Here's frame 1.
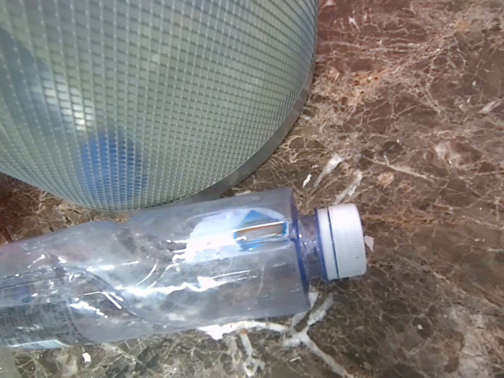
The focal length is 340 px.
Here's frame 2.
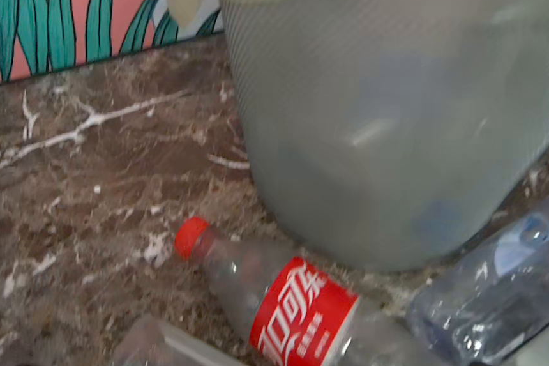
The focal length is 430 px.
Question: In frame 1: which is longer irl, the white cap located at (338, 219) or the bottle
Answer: the bottle

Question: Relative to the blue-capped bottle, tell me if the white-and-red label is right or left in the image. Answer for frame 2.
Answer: left

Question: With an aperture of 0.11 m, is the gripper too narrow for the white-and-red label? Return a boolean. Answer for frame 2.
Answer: false

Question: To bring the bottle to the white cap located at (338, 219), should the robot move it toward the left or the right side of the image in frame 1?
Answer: right

